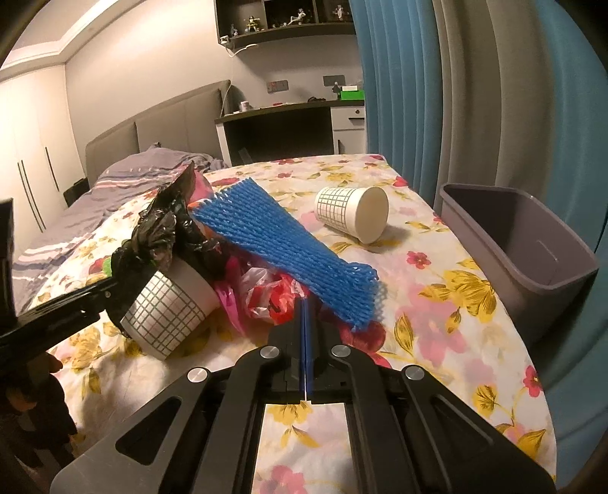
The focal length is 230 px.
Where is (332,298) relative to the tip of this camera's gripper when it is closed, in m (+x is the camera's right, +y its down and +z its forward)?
(0.021, 0.000, 0.040)

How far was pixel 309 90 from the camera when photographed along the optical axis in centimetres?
160.8

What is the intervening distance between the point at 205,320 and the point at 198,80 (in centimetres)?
214.9

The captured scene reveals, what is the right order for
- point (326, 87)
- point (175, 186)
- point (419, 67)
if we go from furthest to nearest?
point (326, 87) → point (419, 67) → point (175, 186)

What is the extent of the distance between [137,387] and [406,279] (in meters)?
0.279

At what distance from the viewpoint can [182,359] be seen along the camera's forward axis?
0.170 metres

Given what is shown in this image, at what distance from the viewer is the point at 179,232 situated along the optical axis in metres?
0.169

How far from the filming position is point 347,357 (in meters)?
0.075

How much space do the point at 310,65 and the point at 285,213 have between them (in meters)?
1.908

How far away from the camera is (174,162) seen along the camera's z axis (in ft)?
4.757

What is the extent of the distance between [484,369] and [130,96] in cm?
278.4

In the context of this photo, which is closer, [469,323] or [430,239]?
[469,323]

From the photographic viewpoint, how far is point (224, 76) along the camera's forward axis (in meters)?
1.502

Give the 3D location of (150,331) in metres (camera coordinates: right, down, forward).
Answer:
(-0.118, 0.065, 0.147)

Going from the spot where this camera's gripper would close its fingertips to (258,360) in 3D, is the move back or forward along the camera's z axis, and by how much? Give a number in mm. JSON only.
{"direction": "back", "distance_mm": 56}

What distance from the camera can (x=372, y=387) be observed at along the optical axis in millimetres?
59

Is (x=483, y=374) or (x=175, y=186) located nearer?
(x=483, y=374)

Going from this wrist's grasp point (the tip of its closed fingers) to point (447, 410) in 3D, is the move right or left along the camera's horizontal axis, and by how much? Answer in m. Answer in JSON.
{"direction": "right", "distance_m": 0.041}

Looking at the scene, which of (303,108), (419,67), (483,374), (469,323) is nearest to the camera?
(483,374)

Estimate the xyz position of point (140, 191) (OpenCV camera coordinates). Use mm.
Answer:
(-991, -349, 1159)

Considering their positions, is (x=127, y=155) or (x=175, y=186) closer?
(x=175, y=186)

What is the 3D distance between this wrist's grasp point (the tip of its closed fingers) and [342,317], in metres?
0.048

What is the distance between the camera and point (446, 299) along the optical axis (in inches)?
7.48

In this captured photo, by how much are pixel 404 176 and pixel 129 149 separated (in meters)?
2.244

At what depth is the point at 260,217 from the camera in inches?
8.26

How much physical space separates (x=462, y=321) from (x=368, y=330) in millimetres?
90

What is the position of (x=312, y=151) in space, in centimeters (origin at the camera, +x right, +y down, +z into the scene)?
(7.2, -65.6, 149.7)
